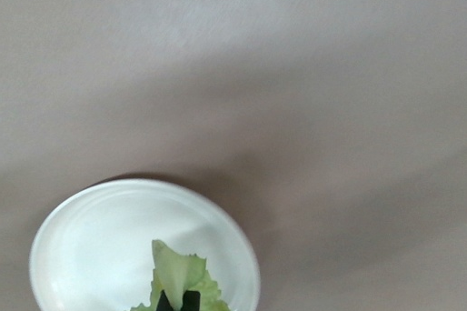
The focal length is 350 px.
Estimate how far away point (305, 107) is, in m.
0.271
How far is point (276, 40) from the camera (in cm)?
25.5
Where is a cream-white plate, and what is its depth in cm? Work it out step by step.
Pixel: (90, 262)
Edges: (30, 273), (246, 238)
Apparent size = √((246 − 30)² + (273 − 238)²) = 219 px
True size ≈ 19.7 cm
Distance from the camera = focal length × true size / apparent size = 350 × 19.7 / 219 = 31.5 cm
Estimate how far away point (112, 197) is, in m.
0.299
